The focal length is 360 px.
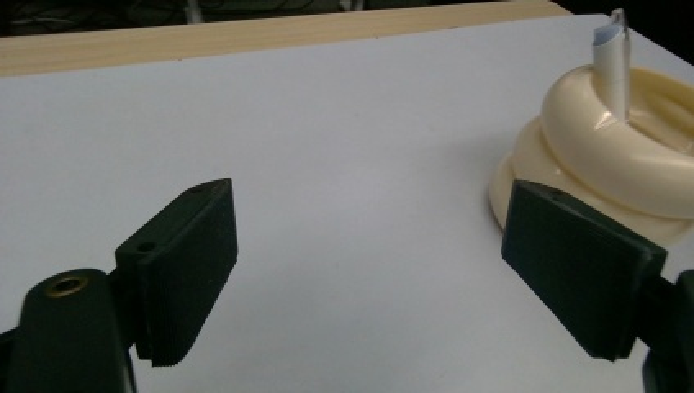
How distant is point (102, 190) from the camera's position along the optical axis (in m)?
0.208

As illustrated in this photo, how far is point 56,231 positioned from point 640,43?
25.69 inches

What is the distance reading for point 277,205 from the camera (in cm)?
22.3

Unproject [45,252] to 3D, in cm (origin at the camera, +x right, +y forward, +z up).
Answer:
(-15.3, 17.9, -2.9)

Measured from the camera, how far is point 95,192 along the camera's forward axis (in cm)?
20.6

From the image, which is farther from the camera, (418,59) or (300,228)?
(418,59)

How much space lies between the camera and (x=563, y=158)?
0.181 m

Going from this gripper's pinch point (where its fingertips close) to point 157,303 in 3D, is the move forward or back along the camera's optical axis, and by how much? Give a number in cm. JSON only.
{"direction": "back", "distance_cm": 4.5}

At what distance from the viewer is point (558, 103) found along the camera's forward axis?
183 mm

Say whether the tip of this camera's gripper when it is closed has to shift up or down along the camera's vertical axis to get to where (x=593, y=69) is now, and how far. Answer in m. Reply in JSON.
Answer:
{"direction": "up", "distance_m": 0.074}

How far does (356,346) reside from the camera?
0.580 ft

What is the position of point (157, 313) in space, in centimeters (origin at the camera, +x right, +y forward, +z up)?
(-3.6, 6.8, -2.3)

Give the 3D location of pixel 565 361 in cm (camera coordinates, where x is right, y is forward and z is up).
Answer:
(11.9, 18.9, -8.9)

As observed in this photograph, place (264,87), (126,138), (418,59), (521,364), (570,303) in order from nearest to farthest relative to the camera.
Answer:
(570,303), (521,364), (126,138), (264,87), (418,59)

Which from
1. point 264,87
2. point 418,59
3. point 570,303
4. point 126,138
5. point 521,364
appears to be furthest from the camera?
point 418,59

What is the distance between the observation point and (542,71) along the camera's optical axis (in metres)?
0.384

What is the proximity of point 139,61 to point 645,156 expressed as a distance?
373 mm

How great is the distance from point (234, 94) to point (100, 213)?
0.135 metres

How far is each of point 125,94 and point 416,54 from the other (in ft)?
0.883

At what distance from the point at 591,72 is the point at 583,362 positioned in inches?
6.17

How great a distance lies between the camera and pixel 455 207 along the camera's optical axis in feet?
0.805

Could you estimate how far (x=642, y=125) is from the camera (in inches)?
8.66

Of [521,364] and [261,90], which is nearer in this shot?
[521,364]

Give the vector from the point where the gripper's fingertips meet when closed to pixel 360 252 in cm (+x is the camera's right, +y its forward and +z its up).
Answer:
(-0.1, 9.9, -2.7)

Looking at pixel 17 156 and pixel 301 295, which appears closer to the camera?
pixel 301 295

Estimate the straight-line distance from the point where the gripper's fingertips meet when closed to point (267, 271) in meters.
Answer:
0.103

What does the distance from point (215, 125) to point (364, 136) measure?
0.365 ft
